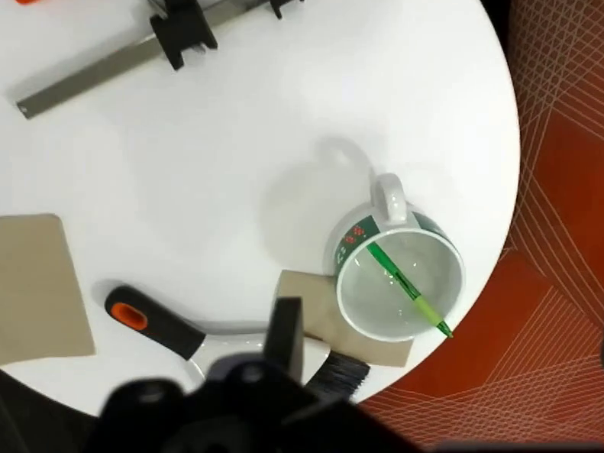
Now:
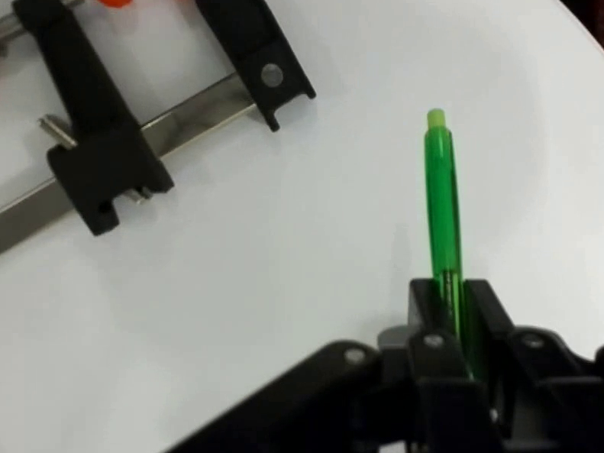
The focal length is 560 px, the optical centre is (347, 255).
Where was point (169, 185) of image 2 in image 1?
[216, 45]
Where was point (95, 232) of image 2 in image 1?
[175, 68]
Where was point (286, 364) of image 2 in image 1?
[273, 161]
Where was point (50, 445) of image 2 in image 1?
[133, 196]
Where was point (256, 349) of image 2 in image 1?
[257, 150]
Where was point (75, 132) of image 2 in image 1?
[167, 9]
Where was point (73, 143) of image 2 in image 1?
[166, 16]
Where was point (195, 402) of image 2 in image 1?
[219, 178]
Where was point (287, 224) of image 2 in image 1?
[280, 76]
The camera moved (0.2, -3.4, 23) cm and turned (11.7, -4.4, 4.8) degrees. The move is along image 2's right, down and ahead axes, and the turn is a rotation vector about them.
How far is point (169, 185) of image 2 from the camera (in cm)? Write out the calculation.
Match in image 1: (216, 45)
Lens distortion: small
Without the rotation = (216, 45) rotated by (-11.7, 4.4, -4.8) degrees = (255, 179)
Disparity in x = 255 − 169 = 86 px
Pixels from centre = 255 − 347 = -92 px
Depth = (focal length × move right − pixels from centre × move ahead) / disparity = (560 × 0.2 − (-92) × 23) / 86 = (112 − (-2116)) / 86 = 2228 / 86 = 25.9 cm
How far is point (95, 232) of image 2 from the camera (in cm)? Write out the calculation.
Match in image 1: (175, 68)
Lens distortion: small
Without the rotation = (175, 68) rotated by (-11.7, 4.4, -4.8) degrees = (218, 203)
Disparity in x = 218 − 95 = 123 px
Pixels from centre = 218 − 347 = -129 px
Depth = (focal length × move right − pixels from centre × move ahead) / disparity = (560 × 0.2 − (-129) × 23) / 123 = (112 − (-2967)) / 123 = 3079 / 123 = 25.0 cm
